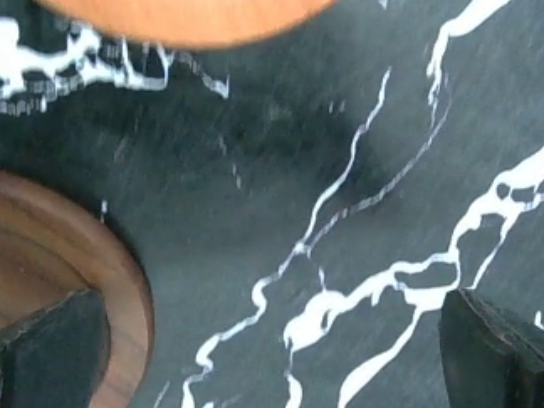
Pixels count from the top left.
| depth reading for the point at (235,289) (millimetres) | 168 |
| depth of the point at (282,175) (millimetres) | 155 |
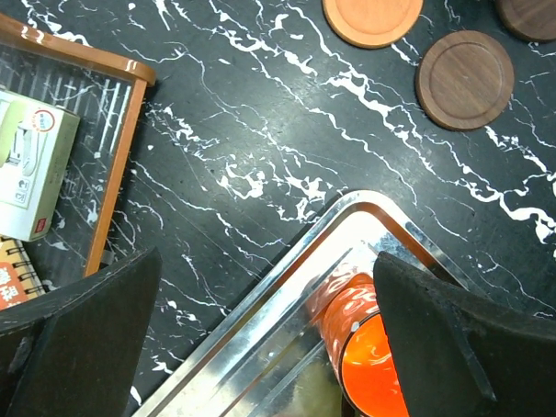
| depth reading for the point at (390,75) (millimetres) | 332 |
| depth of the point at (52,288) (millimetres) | 326 |
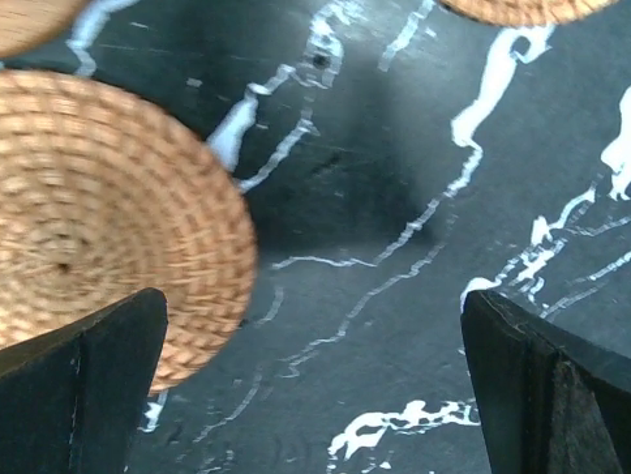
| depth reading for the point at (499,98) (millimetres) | 148 |
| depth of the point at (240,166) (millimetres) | 149 |
